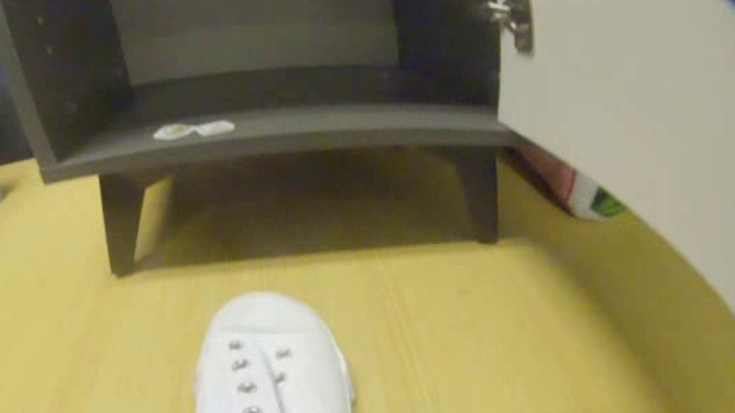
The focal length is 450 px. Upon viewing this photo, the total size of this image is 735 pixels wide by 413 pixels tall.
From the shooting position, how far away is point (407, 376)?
251 millimetres

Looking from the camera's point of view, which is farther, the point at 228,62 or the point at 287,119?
the point at 228,62

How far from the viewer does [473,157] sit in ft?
1.20

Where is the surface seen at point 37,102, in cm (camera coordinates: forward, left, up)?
(23.1, 20.1, 9.4)

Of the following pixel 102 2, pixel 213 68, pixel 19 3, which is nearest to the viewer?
pixel 19 3

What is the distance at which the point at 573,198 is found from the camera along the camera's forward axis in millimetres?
450

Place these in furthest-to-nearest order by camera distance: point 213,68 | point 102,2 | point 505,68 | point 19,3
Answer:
1. point 213,68
2. point 102,2
3. point 505,68
4. point 19,3

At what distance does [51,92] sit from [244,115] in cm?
14.5

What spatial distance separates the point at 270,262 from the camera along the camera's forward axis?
13.61 inches

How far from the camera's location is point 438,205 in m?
0.46

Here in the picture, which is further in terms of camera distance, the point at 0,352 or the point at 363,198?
the point at 363,198

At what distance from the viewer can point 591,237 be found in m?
0.43

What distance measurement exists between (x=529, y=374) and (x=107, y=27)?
0.55m

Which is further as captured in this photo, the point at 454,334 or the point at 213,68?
the point at 213,68

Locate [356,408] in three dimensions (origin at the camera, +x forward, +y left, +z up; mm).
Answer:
(227, 1, -126)

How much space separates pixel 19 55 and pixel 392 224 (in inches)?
13.29

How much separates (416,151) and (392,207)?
0.17 meters

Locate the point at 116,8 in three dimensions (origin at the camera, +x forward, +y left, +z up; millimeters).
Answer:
(446, 267, 306)

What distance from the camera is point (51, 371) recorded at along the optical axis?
22.4 centimetres

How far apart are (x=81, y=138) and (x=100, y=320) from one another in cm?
16.7

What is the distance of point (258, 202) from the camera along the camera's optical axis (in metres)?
0.43

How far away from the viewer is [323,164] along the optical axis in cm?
52.3

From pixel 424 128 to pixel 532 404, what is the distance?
21.2cm
